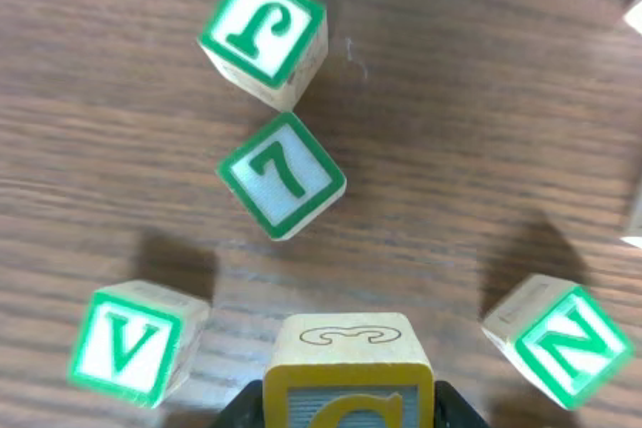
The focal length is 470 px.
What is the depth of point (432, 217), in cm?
17.3
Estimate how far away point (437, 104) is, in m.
0.17
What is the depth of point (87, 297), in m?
0.17
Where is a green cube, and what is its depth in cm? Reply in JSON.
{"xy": [280, 173], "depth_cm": 14.2}
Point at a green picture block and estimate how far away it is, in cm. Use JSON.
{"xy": [562, 343], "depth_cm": 14.4}
